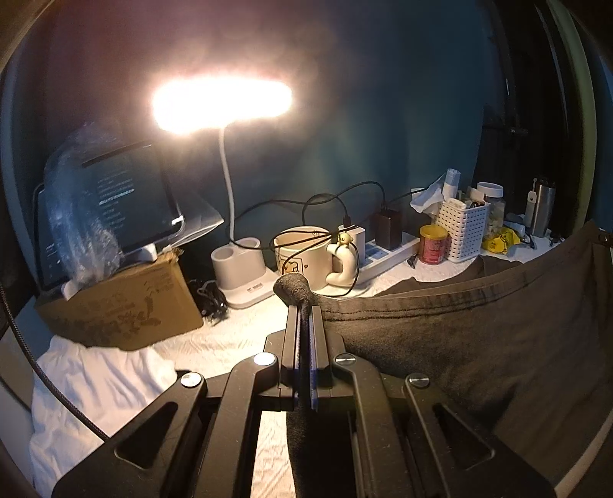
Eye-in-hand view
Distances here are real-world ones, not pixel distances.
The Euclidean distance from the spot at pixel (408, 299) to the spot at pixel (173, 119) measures 0.260 metres.
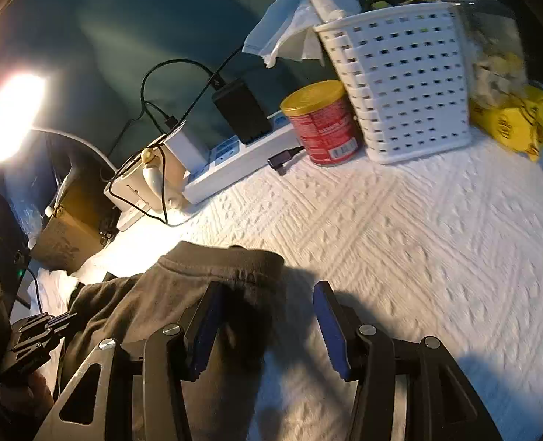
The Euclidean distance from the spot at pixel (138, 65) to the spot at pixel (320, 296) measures 0.305 metres.
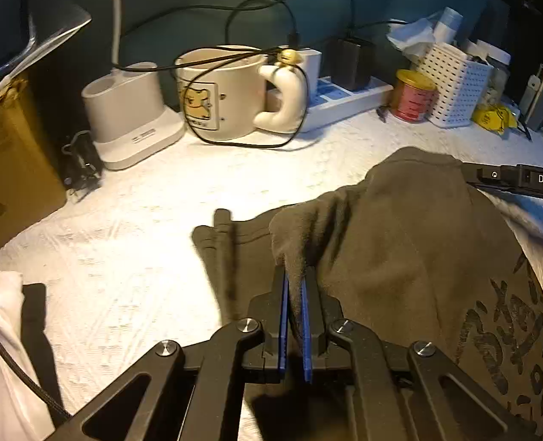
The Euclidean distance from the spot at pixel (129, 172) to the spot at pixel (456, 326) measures 0.289 metres.
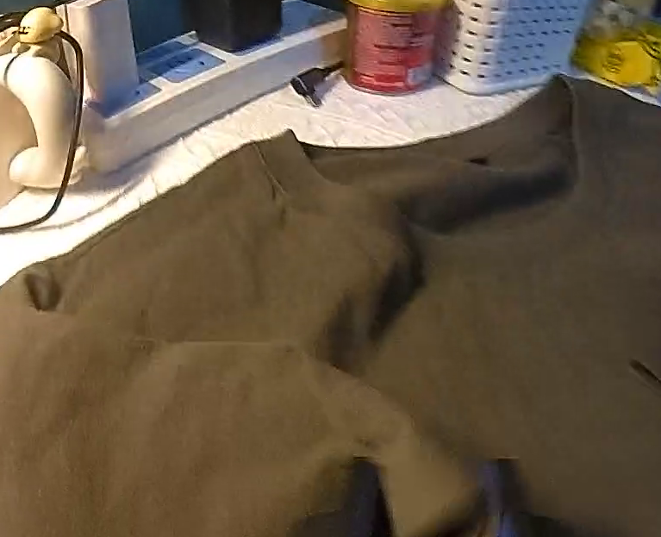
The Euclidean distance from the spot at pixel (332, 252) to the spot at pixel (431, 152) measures 0.086 metres.
